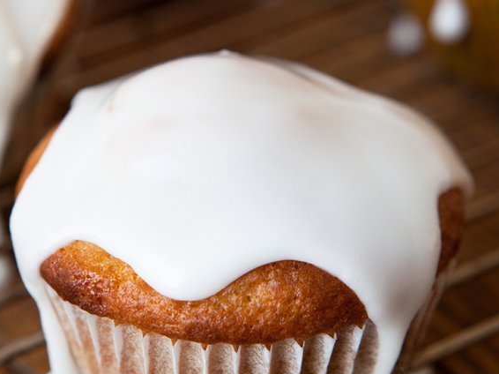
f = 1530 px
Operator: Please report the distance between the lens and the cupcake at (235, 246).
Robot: Around 9.5 inches
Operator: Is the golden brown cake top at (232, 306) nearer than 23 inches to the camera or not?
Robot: Yes
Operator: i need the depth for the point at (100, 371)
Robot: Around 10.5 inches
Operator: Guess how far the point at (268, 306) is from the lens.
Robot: Around 9.5 inches
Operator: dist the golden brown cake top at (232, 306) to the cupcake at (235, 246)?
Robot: Around 0.4 inches
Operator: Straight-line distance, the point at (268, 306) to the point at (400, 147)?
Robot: Around 1.5 inches
